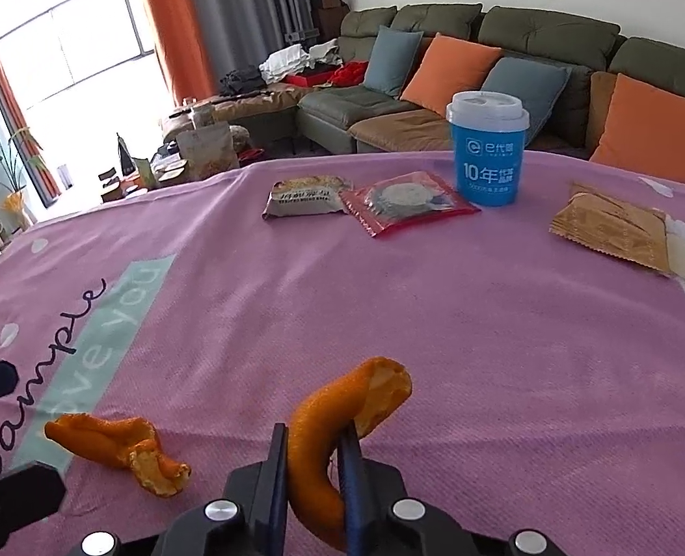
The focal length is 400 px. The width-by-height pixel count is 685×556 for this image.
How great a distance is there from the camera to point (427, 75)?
168.9 centimetres

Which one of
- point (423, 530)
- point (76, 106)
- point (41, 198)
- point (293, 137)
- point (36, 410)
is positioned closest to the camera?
point (423, 530)

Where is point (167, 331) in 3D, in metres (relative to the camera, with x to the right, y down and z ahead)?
(-0.098, 0.028, 0.208)

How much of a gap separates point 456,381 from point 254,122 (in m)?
2.395

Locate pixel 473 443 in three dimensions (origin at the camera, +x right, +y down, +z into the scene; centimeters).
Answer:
(5.1, 6.1, 13.6)

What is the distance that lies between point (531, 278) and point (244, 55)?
12.572 ft

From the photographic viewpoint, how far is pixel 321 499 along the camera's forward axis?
0.289ft

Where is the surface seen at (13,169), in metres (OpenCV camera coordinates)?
(-2.747, -1.079, 2.482)

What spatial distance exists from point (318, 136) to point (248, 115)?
45.9 cm

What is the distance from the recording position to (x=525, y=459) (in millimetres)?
127

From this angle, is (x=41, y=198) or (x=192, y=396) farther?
(x=41, y=198)

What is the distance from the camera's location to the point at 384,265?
23.0cm

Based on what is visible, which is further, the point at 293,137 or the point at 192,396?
the point at 293,137

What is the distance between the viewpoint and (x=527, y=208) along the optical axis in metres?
0.267

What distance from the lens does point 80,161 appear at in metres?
3.463

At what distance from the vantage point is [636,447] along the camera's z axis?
0.389 feet

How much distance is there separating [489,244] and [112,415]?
0.233m

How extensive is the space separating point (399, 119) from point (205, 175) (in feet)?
2.928

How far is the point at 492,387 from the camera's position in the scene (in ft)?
0.509

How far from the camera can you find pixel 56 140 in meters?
3.302

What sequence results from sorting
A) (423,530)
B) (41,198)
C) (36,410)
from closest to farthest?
1. (423,530)
2. (36,410)
3. (41,198)

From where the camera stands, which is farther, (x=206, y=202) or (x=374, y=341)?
(x=206, y=202)

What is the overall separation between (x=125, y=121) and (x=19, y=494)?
463.9cm
